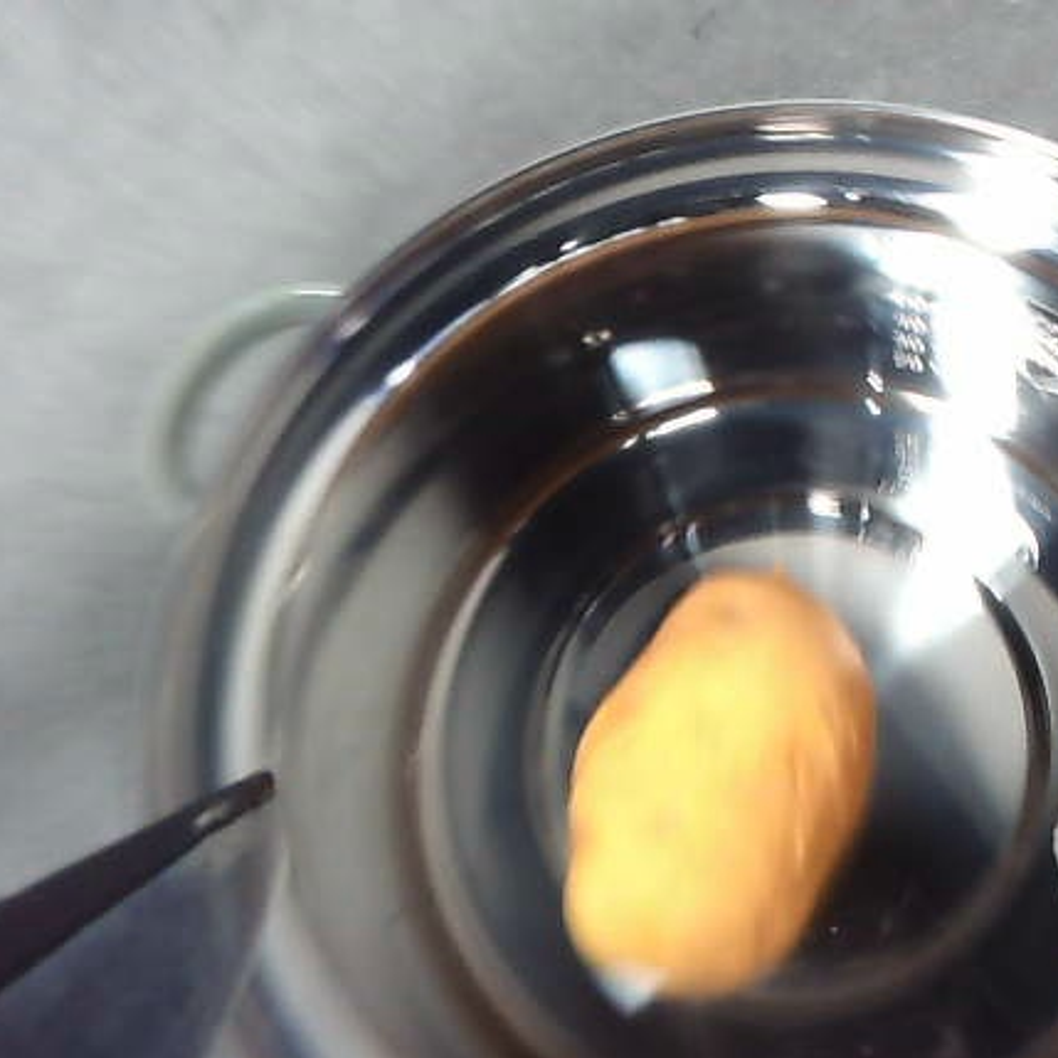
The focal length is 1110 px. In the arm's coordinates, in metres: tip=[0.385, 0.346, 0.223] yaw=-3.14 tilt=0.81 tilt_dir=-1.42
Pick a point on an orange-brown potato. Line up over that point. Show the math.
Orange-brown potato: pixel (718, 778)
Spot straight below the gripper: (742, 918)
Error right in the picture ≈ -0.004 m
Error up in the picture ≈ 0.027 m
Picture right, in the arm's axes = (cos(yaw), sin(yaw)) = (cos(-3.14), sin(-3.14)) = (-1.000, -0.002)
Picture up, in the arm's axes = (-sin(yaw), cos(yaw)) = (0.002, -1.000)
Move = error right × picture right + error up × picture up = -0.004 × (-1.000, -0.002) + 0.027 × (0.002, -1.000) = (0.004, -0.027) m
Target = tip + move = (0.385, 0.346) + (0.004, -0.027) = (0.389, 0.319) m
Distance to move = √(0.004² + (-0.027)²) = 0.027 m
Lined up before the move (within 0.02 m)? 0.027 ≥ 0.02, so no
